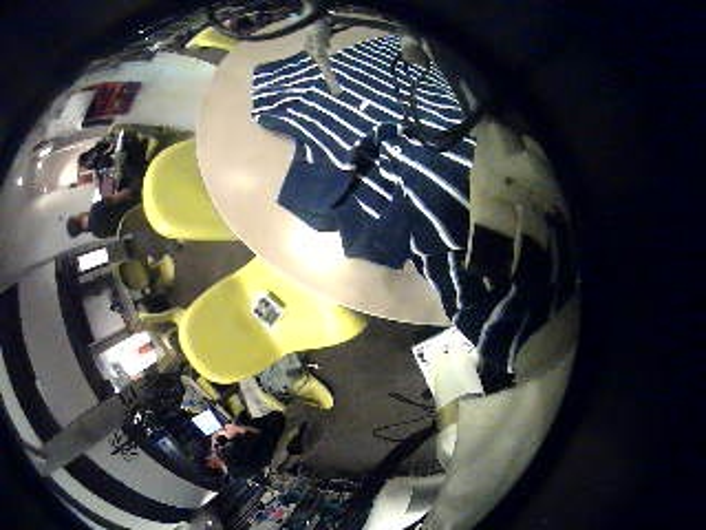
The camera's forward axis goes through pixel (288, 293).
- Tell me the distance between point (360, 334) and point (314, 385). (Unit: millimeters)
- Approx. 640 mm
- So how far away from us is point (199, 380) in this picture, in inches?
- Approx. 80.7 in
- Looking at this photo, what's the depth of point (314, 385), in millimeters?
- Approx. 1354 mm
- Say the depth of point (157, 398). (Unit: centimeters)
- Approx. 226.2 cm
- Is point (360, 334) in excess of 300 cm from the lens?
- No
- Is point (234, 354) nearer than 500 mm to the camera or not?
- No
